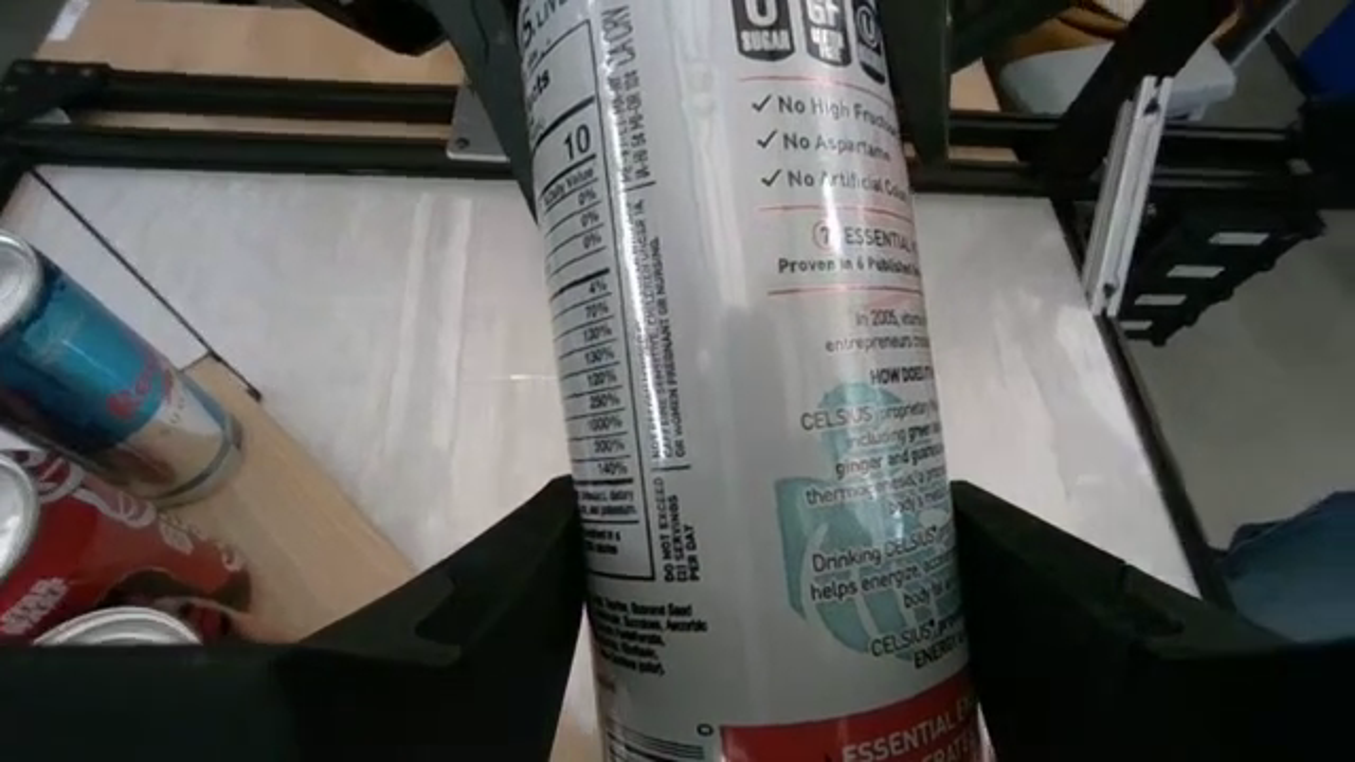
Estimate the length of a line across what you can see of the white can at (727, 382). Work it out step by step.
Real size ≈ 4.7 cm
Edge pixels: (564, 403), (930, 357)
Size in pixels = √((930 - 564)² + (403 - 357)²) = 369 px
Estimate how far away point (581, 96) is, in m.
0.083
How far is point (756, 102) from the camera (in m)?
0.077
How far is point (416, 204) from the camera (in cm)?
45.3
